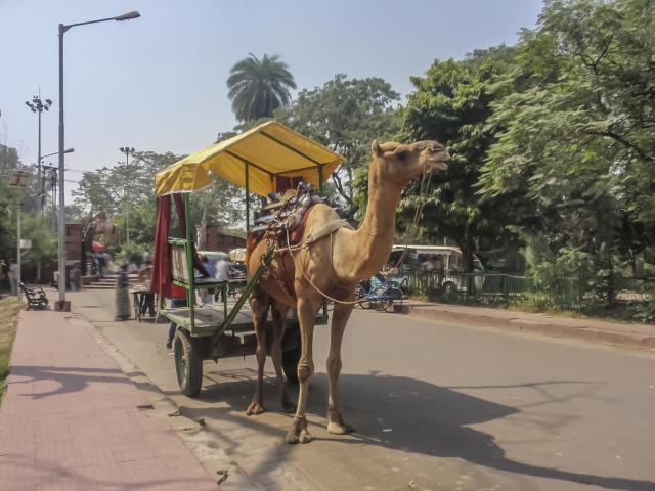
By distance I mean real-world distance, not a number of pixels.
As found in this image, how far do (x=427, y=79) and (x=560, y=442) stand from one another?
16.7 m

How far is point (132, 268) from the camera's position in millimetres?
18422

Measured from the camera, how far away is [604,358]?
32.3 ft

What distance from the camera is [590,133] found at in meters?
12.2

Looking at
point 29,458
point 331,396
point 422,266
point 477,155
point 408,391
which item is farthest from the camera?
point 422,266

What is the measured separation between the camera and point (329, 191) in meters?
30.2

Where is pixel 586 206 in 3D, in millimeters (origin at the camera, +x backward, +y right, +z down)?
(-16453, 7658, -1163)

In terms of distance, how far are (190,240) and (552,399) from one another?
4886 mm

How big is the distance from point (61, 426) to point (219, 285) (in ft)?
7.55

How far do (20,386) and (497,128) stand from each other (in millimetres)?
14739

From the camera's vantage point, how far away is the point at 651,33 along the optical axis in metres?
10.8

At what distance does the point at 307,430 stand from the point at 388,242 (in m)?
2.18

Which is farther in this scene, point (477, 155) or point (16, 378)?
point (477, 155)

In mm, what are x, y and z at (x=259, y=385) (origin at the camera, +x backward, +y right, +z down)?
(-6539, -798, 1639)

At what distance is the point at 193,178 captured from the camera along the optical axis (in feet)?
20.9

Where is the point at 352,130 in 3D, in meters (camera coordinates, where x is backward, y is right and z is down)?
(-28.89, 1.30, -5.97)

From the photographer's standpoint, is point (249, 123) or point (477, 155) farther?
point (249, 123)

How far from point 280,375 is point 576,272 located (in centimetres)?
1135

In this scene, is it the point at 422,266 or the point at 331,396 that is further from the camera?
the point at 422,266

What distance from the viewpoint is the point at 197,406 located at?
680cm

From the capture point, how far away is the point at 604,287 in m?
15.0

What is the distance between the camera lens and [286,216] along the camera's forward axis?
20.5ft

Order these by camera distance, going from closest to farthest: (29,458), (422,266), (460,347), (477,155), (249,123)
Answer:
(29,458), (460,347), (477,155), (422,266), (249,123)
